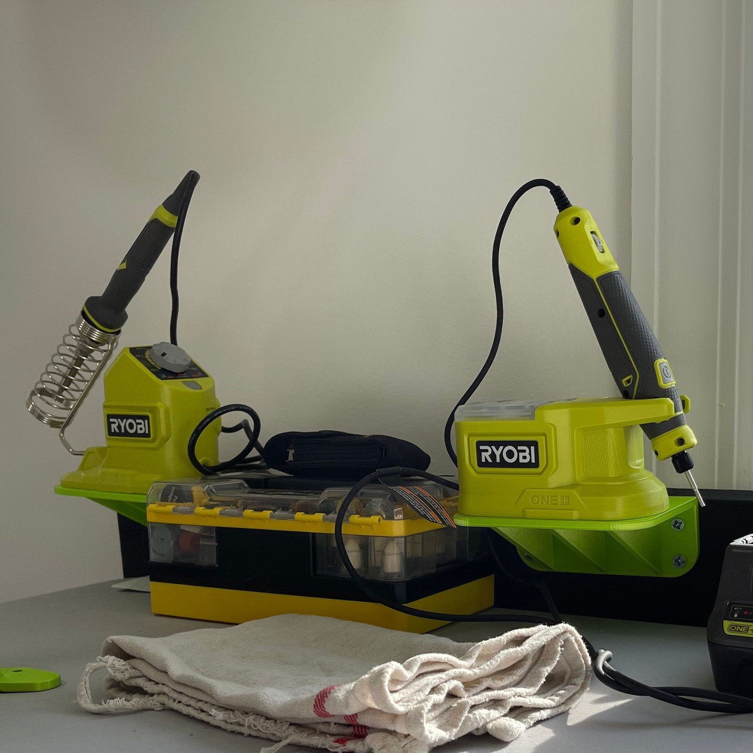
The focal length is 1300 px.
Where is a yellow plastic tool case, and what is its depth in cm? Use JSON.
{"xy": [304, 558], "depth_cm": 105.1}
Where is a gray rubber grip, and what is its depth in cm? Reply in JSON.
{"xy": [631, 344], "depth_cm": 98.4}
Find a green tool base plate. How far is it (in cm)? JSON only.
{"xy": [606, 542], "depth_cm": 106.1}
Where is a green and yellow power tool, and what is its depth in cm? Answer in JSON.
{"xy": [584, 442], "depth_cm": 97.7}
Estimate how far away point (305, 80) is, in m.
1.338
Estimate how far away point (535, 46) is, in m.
1.184
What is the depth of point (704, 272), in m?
1.097
